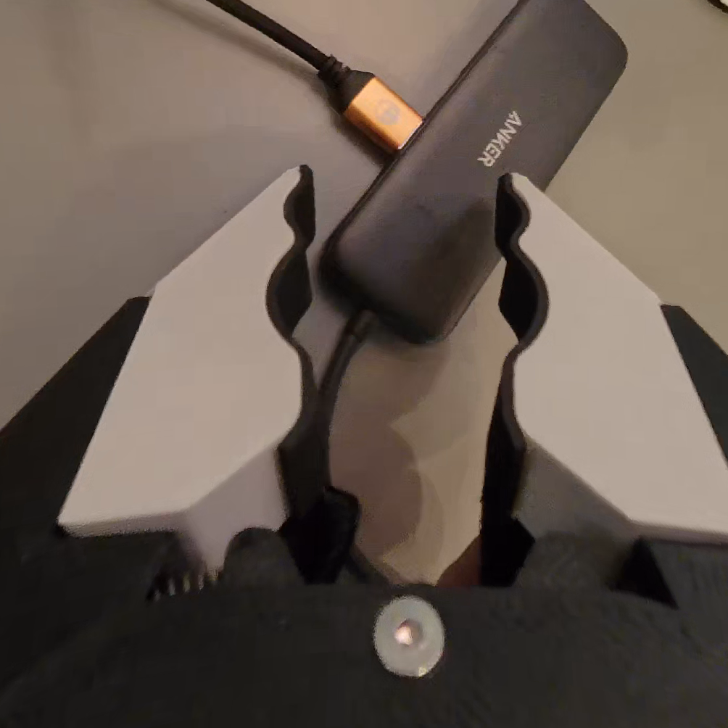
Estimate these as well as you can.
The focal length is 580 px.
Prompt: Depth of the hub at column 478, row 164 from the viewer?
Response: Looks like 14.9 cm.

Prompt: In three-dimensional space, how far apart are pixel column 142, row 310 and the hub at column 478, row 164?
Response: About 9.8 cm apart.

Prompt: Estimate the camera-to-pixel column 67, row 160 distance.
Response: It's 13.4 cm away.

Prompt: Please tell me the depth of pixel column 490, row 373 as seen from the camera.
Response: Around 16.6 cm.

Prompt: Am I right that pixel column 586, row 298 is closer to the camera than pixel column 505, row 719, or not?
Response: No

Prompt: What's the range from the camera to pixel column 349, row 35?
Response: Around 15.0 cm.

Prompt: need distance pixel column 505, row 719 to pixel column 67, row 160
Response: About 13.7 cm.

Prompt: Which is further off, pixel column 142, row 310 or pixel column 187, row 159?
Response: Pixel column 187, row 159 is more distant.

